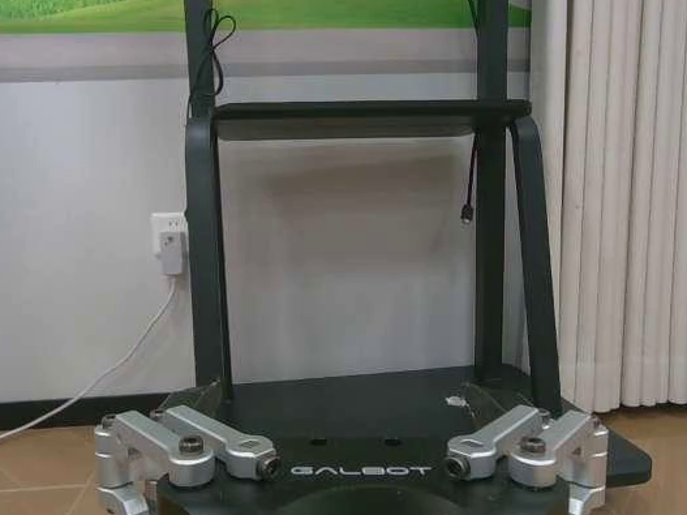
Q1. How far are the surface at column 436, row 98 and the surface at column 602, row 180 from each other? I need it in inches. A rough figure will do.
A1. ~14 inches.

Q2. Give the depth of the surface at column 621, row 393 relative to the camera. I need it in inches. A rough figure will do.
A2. ~40 inches.

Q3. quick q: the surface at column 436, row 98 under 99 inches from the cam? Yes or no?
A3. Yes.

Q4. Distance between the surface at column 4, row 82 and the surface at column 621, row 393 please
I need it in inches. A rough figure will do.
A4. ~52 inches.

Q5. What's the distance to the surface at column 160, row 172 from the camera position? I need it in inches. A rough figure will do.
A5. ~39 inches.

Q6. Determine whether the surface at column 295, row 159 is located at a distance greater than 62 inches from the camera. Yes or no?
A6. No.

